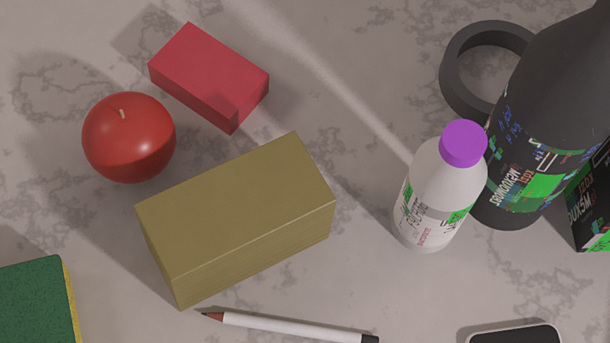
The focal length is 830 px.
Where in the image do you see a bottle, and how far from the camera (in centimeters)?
[440, 187], 56.5 centimeters

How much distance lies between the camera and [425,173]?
1.864ft

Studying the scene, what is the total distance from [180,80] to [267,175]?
140 mm

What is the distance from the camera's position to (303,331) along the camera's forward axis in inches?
24.64

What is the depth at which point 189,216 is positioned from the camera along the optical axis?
1.915 ft

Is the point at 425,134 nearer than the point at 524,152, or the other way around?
the point at 524,152

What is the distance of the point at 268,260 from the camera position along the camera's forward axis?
0.638m

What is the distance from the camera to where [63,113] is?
27.63 inches

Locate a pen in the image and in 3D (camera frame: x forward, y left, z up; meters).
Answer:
(291, 328), at (0.626, 0.010, -0.118)

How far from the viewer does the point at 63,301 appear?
0.597 meters

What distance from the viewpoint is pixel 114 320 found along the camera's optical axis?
631 mm

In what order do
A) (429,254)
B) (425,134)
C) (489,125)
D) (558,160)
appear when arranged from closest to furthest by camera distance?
1. (558,160)
2. (489,125)
3. (429,254)
4. (425,134)

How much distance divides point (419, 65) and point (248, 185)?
0.228 meters

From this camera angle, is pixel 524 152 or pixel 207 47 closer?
pixel 524 152

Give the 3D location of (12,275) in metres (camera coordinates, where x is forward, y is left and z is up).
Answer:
(0.603, 0.213, -0.076)

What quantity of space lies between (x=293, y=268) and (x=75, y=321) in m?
0.169

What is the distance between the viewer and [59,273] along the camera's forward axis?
605mm

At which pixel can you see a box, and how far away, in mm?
(237,219), 585 mm

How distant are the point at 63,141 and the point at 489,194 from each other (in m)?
0.349

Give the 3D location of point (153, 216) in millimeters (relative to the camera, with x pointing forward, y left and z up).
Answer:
(582, 106, -31)

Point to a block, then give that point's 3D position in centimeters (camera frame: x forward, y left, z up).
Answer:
(209,77), at (68.9, 8.0, 7.8)
